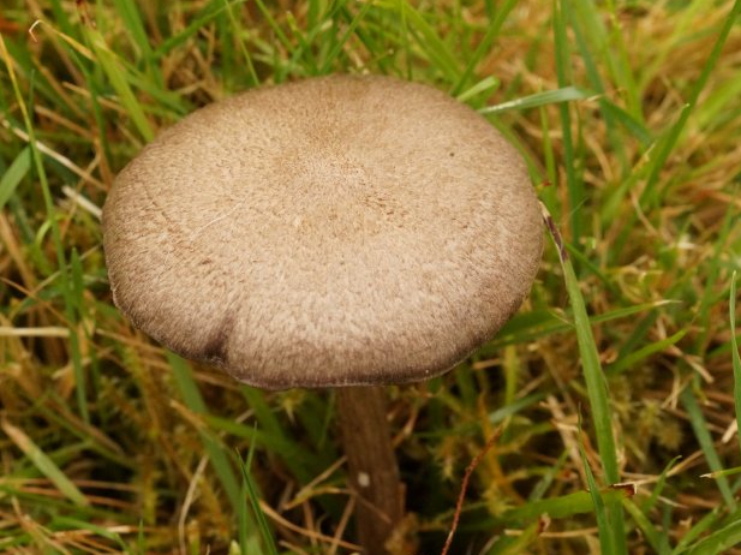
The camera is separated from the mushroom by 15.9 cm.
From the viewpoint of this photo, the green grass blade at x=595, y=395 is 17.3 cm away.
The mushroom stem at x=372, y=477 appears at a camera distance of 19.9 cm.
